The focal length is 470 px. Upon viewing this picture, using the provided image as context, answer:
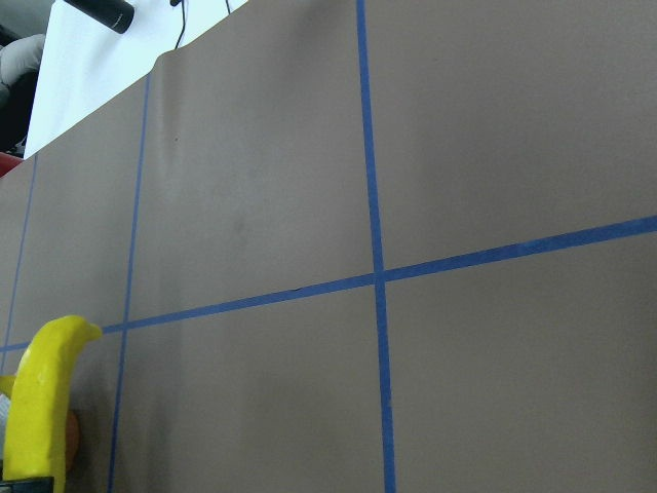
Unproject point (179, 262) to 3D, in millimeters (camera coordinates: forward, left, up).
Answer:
(594, 188, -22)

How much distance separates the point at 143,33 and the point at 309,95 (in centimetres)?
71.9

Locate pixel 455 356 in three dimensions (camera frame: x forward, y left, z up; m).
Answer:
(0.355, -0.095, -0.084)

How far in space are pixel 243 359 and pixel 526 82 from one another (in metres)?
0.364

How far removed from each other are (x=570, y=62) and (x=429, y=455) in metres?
0.308

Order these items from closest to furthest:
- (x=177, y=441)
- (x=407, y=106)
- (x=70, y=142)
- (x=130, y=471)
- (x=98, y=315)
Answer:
(x=407, y=106) → (x=177, y=441) → (x=130, y=471) → (x=98, y=315) → (x=70, y=142)

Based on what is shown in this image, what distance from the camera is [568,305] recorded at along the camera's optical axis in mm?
316

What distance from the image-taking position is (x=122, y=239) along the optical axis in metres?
0.691

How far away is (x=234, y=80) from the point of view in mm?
601

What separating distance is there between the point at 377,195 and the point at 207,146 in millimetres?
279

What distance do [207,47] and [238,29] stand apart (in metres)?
0.062

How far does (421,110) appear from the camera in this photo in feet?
1.376

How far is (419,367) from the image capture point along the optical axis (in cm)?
37.1

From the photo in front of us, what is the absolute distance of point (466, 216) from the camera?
37.3cm

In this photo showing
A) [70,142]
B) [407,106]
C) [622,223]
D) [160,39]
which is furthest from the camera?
[160,39]

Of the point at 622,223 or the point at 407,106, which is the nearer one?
the point at 622,223

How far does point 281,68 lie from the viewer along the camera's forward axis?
54.9 cm

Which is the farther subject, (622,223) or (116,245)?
(116,245)

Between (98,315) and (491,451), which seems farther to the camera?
(98,315)

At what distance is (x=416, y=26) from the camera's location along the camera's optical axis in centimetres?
44.2

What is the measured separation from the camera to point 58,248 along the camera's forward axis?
81.8cm

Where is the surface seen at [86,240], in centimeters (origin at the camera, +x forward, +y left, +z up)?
(76.0, 38.9, 0.7)

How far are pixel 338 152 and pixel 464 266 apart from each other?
17.8cm
